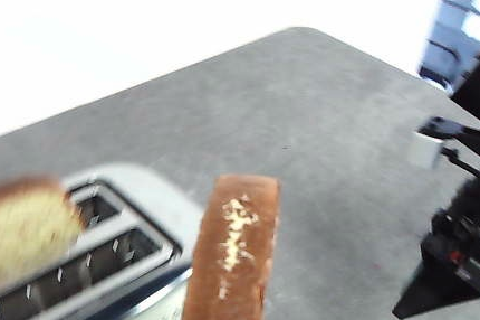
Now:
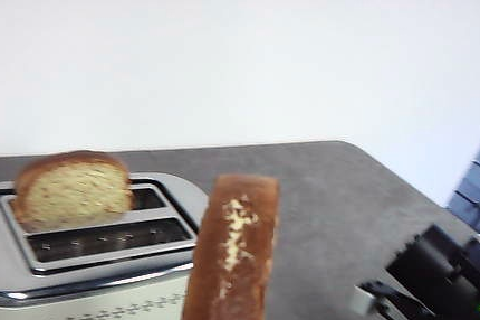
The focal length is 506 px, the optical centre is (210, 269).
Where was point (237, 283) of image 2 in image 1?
moved
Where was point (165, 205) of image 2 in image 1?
[120, 210]
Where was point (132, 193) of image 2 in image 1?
[76, 208]
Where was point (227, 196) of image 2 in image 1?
moved
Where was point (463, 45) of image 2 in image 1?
out of view
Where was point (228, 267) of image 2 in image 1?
moved
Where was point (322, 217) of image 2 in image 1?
[297, 132]
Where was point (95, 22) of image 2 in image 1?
out of view
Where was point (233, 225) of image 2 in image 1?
moved
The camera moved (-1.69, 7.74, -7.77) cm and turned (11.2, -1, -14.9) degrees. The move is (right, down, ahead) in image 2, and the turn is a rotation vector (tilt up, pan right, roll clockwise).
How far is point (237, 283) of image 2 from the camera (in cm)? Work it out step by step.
Same point in image 1: it moved, so can't triangulate
Depth ≈ 9.8 cm
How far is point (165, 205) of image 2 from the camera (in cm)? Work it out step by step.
Same point in image 1: (120, 210)
Lens distortion: small
Corrected for the turn = (120, 210) rotated by (-11.2, 1, 14.9) degrees = (135, 288)
Disparity in y = 288 - 205 = 83 px
Pixels from centre = 288 - 269 = 19 px
Depth = (focal length × move down - pixels from centre × move ahead) / disparity = (506 × 7.74 - 19 × (-7.77)) / 83 = (3916.44 - (-147.63)) / 83 = 4064.07 / 83 = 49.0 cm
